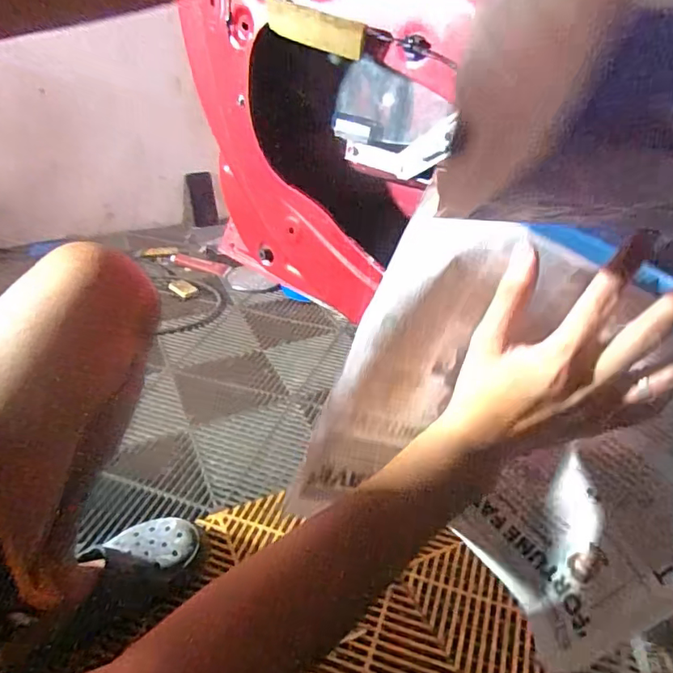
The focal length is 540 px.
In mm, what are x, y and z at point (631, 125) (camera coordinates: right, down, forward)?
(81, -58, 147)

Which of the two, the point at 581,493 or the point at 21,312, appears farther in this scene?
the point at 21,312

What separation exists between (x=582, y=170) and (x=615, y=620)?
0.358 metres

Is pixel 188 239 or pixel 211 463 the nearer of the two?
pixel 211 463

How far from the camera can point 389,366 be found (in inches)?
14.87

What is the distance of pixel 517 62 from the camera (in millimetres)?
129

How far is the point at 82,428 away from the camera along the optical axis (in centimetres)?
51.7

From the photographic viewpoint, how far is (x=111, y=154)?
156.3 centimetres

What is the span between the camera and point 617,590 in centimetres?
39.7

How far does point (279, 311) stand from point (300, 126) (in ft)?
2.294

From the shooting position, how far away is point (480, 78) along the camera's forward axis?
0.452ft

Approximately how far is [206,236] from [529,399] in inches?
56.94

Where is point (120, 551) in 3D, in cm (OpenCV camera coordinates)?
(-28.0, 27.8, 69.5)

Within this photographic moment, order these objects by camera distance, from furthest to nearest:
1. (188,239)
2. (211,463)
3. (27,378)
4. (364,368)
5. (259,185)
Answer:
(188,239), (211,463), (259,185), (27,378), (364,368)

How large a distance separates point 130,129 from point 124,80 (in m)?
0.129

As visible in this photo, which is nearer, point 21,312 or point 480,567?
point 21,312

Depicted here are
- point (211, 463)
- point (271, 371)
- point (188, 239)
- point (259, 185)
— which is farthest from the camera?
point (188, 239)

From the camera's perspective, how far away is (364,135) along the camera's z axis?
1.874 feet

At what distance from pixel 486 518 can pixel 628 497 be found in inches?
4.59

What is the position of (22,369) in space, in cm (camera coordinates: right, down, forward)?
(-27.8, 2.9, 47.5)

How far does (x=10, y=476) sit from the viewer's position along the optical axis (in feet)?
1.580

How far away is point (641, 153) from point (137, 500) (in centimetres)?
82.0

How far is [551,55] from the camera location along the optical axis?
4.90 inches
